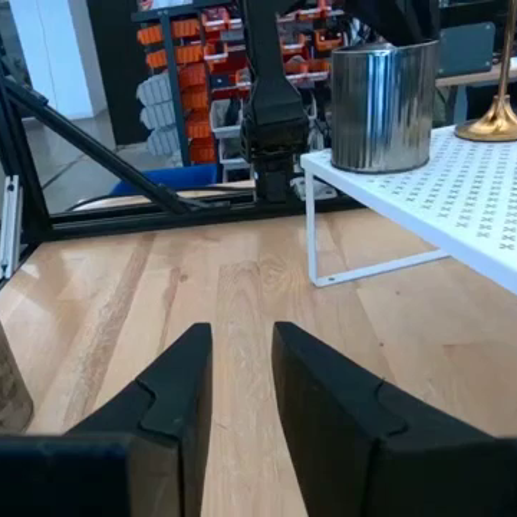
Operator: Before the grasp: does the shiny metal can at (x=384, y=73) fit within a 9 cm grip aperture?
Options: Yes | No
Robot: Yes
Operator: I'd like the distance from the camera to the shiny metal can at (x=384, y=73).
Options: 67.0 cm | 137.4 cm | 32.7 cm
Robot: 32.7 cm
